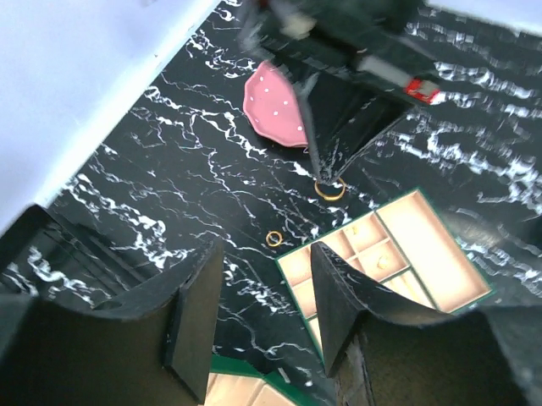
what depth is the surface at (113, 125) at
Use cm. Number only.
60
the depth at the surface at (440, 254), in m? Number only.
0.41
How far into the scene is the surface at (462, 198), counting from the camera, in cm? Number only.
45
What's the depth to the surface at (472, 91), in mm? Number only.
500
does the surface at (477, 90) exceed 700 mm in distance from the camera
no
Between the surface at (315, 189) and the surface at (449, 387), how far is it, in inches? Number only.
18
